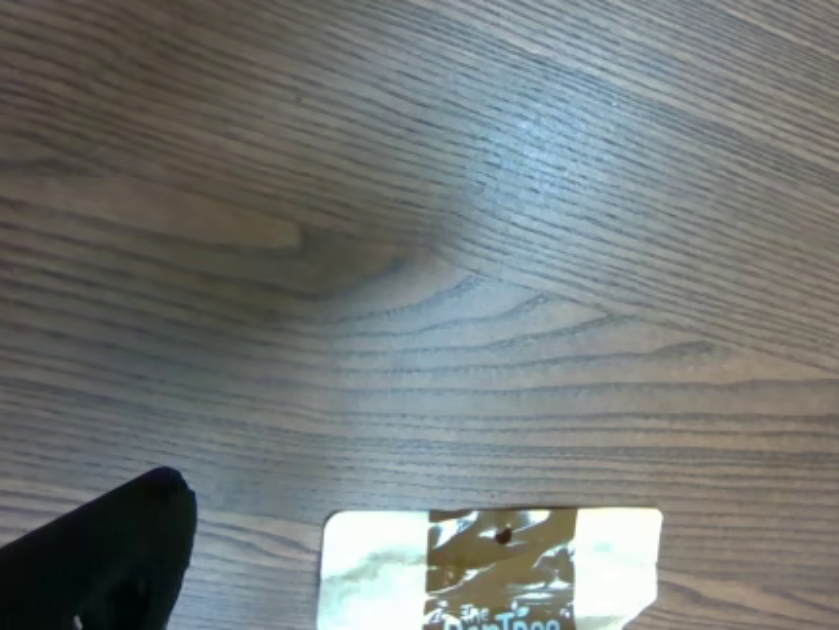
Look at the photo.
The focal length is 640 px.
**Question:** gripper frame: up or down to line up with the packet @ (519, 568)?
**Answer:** Down.

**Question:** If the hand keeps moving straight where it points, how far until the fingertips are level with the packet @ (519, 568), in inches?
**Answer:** Roughly 5.4 in.

